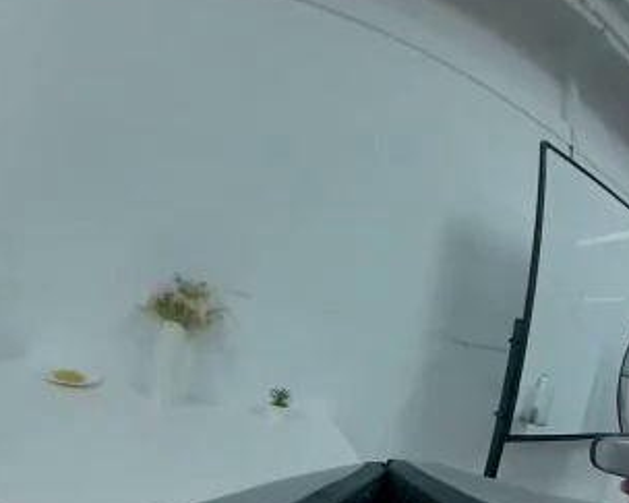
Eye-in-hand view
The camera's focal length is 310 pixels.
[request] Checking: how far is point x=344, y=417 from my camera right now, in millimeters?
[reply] 858 mm from the camera.
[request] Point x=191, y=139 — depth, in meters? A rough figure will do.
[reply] 0.95 m.
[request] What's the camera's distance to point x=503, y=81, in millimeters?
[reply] 1297 mm.
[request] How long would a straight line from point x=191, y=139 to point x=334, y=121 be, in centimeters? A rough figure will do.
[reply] Around 45 cm.
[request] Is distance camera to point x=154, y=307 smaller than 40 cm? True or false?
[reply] False.
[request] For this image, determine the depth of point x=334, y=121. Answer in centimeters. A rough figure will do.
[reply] Maybe 105 cm.
